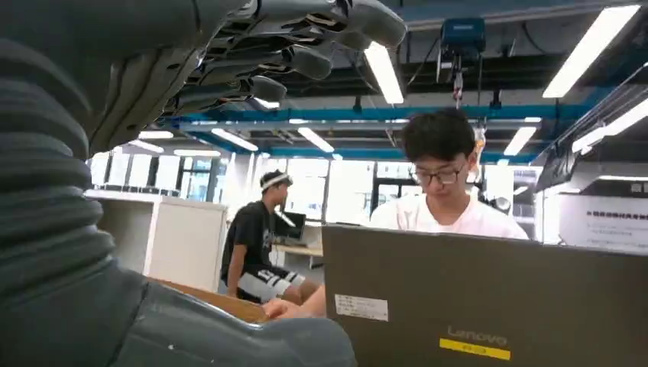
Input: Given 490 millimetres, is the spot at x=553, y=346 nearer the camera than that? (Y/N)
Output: Y.
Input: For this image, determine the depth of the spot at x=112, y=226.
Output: About 780 millimetres.
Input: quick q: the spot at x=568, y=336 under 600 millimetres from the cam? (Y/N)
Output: Y.
